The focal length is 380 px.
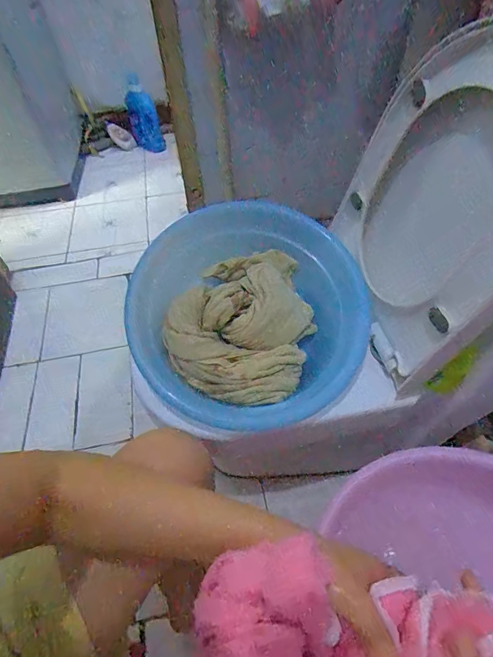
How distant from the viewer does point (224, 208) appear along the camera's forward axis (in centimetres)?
57.0

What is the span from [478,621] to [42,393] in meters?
0.976

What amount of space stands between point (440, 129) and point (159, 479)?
0.534 metres

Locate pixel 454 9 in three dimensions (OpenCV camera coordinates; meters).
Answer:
(0.221, -0.339, 0.405)

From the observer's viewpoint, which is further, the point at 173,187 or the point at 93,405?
the point at 93,405

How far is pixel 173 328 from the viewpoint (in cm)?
59.4

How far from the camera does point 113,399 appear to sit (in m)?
1.002

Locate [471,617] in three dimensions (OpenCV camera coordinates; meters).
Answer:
(0.156, 0.200, 0.266)

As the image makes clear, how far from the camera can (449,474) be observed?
1.595ft

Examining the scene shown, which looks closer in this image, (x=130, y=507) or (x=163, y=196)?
(x=130, y=507)

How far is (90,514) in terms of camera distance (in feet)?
1.141

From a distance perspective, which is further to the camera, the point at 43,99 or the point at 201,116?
the point at 201,116

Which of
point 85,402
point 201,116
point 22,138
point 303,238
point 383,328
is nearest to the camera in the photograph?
point 22,138

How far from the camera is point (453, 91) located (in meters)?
0.448

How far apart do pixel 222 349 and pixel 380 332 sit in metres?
0.247

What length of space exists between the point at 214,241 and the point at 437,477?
0.463m

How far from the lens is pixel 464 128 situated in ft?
1.560

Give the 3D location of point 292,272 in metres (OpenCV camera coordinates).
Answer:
(0.080, -0.099, 0.670)

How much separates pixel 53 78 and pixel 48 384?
3.010 ft

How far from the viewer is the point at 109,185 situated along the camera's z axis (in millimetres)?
447

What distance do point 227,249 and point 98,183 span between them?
0.242 m

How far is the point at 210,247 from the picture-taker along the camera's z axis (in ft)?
2.053

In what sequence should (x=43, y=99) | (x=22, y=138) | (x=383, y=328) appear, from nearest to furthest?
(x=43, y=99), (x=22, y=138), (x=383, y=328)
